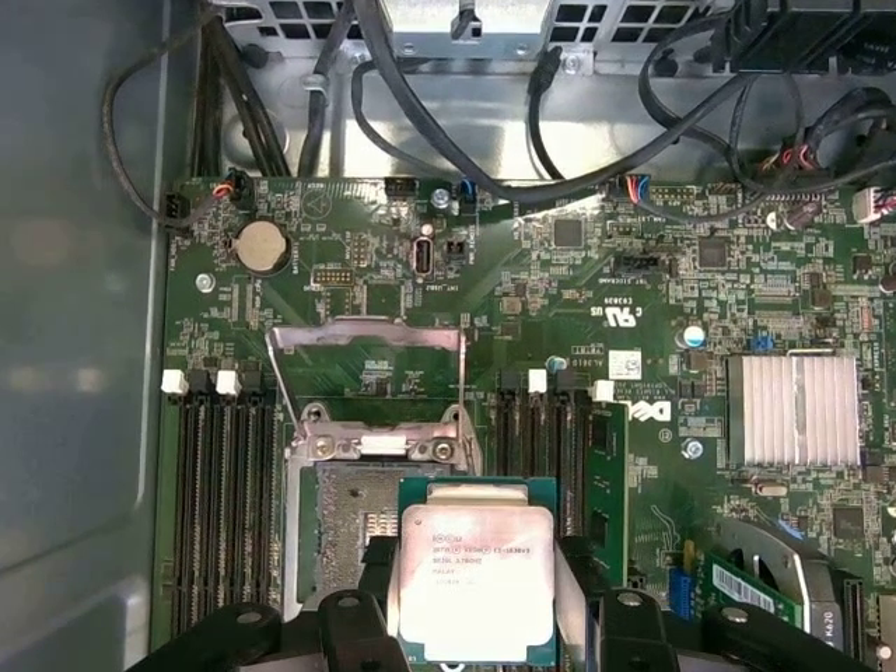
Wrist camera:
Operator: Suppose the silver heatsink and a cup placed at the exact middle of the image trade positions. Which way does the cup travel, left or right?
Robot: Right.
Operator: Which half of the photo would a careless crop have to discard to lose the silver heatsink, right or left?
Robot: Right.
